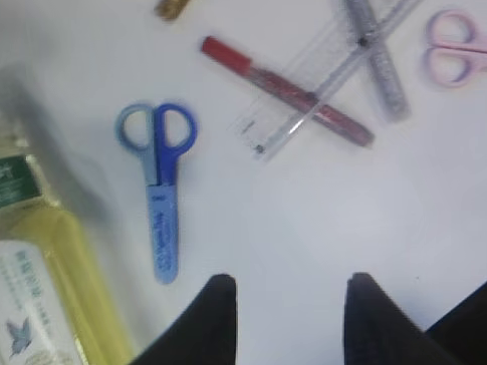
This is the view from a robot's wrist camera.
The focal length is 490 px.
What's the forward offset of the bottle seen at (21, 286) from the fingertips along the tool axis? about 134 millimetres
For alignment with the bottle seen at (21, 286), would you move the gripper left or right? left
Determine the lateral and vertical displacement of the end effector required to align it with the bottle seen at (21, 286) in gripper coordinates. left: 148 millimetres, then down: 82 millimetres
